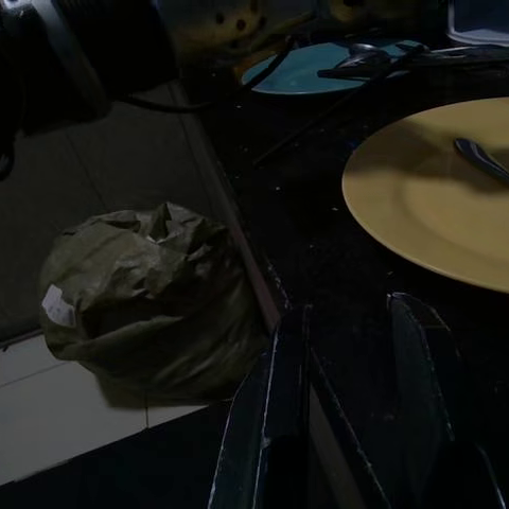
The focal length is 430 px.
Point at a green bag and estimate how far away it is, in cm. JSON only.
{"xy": [147, 301], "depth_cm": 95.1}
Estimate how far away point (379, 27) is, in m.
0.610
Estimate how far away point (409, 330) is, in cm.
8.9
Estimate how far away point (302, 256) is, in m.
0.237
